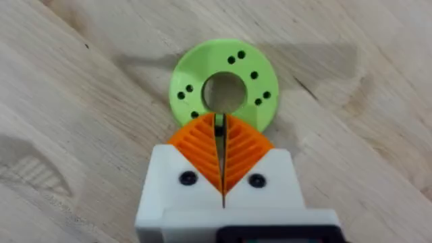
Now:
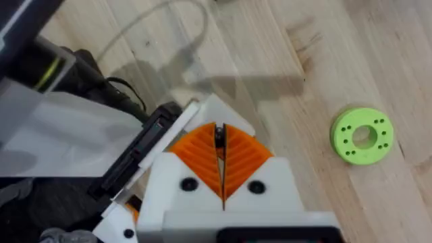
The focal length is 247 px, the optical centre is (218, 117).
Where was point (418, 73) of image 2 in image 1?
out of view
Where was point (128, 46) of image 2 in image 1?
out of view
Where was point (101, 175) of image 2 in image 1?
out of view
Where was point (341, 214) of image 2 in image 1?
hidden
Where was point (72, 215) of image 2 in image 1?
out of view
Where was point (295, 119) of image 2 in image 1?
[109, 117]
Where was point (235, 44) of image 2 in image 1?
out of view
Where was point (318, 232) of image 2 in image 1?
on the gripper
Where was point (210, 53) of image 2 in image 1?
out of view
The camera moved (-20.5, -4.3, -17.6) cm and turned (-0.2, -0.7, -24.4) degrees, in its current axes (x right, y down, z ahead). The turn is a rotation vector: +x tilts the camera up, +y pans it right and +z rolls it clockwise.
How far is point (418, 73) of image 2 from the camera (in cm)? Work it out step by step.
Same point in image 1: out of view, so can't triangulate
Depth ~ 37.7 cm
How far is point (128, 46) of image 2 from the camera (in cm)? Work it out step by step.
Same point in image 1: out of view, so can't triangulate
Depth ~ 38.4 cm
